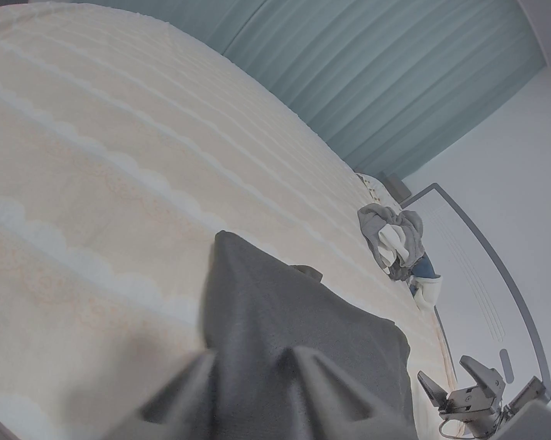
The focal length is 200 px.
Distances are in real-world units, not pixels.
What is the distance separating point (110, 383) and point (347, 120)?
171.0cm

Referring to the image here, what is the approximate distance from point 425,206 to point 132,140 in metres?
1.632

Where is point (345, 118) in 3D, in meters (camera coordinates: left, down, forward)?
(-0.523, -0.762, 1.415)

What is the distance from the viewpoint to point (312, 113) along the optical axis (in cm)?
141.3

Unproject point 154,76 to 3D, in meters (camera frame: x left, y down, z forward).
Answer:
(0.174, -0.227, 0.242)

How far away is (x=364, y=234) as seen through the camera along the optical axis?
0.481m

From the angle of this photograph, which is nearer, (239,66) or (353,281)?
(353,281)

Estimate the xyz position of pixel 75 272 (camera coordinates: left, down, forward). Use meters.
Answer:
(0.094, 0.022, 0.066)

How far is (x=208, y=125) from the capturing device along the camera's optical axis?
249 mm

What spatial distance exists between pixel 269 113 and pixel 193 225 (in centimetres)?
55.1

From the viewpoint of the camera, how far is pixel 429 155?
147.9 centimetres

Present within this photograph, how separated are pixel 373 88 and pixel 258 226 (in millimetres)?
1601

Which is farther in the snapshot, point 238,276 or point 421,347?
point 421,347

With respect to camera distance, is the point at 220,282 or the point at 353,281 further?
the point at 353,281

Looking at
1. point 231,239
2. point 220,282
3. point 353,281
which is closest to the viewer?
point 220,282

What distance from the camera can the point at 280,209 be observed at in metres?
0.243

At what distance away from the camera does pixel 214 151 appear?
218 millimetres

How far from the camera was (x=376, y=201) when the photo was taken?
3.649 feet

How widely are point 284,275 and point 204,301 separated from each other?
0.175 feet

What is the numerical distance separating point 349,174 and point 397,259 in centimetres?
68.6

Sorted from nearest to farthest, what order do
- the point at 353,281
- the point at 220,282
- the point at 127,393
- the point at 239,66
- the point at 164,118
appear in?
the point at 127,393, the point at 220,282, the point at 164,118, the point at 353,281, the point at 239,66

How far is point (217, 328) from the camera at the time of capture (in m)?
0.083

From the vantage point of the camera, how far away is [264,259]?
12.6 centimetres
